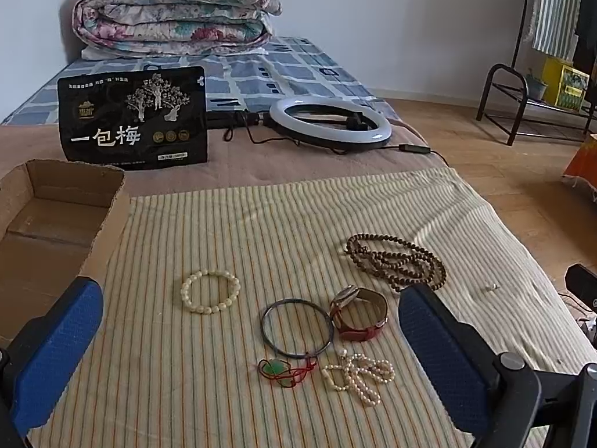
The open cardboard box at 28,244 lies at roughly 37.7cm from the camera.
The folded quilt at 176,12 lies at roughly 115.1cm from the camera.
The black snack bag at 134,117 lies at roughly 53.4cm from the camera.
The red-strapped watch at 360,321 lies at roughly 33.4cm from the camera.
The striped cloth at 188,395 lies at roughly 25.9cm from the camera.
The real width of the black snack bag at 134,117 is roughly 15.5cm.
